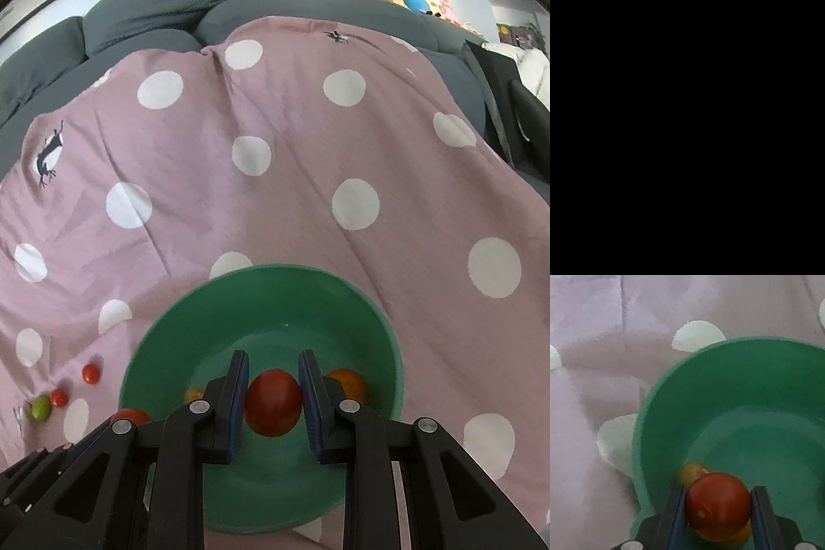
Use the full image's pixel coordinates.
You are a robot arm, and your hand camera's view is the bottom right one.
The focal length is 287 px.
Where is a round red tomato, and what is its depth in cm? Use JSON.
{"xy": [718, 505], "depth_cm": 10.9}
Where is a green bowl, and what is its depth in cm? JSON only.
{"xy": [768, 378], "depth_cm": 24.4}
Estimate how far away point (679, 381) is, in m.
0.194
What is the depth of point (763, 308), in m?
0.360
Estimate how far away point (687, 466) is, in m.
0.204
